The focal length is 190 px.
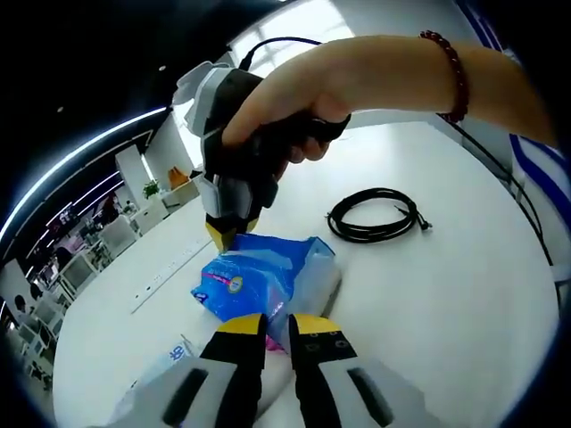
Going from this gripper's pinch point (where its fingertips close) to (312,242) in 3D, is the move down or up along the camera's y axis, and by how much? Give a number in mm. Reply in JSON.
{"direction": "up", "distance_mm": 36}

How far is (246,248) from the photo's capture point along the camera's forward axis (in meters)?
0.17

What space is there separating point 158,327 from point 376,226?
31.7 cm

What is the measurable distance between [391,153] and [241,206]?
21.35 inches

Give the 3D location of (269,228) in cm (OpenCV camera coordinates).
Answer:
(-2.3, 0.5, 33.1)

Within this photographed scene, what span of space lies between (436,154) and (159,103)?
496.3 centimetres

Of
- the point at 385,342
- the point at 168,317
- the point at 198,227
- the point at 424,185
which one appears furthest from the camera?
the point at 198,227

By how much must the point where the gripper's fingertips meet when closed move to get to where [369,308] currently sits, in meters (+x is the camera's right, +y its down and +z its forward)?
(0.077, 0.021, 0.013)

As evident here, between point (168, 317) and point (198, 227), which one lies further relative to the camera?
point (198, 227)

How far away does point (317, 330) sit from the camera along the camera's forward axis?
0.09 m

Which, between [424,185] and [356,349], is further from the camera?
[424,185]

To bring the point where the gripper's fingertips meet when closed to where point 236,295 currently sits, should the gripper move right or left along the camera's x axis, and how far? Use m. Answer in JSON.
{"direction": "left", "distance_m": 0.035}

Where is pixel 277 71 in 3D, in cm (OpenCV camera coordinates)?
(-0.3, -8.7, 8.0)

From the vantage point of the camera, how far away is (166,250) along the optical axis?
43.2 cm

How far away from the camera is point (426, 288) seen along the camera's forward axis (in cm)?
12.5

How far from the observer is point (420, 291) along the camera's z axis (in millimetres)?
127

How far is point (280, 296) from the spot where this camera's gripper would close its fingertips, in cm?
0.2

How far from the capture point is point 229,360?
0.198ft

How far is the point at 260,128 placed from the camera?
0.12m

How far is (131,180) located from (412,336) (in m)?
5.75

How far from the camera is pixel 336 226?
24.6cm

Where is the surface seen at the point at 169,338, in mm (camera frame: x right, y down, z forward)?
(-140, 139, 170)

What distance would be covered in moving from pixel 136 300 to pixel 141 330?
107 millimetres

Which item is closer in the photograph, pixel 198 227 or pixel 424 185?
pixel 424 185

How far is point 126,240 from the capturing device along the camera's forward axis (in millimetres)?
1930

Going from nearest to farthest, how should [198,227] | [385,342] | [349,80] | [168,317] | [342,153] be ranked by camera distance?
1. [349,80]
2. [385,342]
3. [168,317]
4. [198,227]
5. [342,153]

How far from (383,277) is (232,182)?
0.526ft
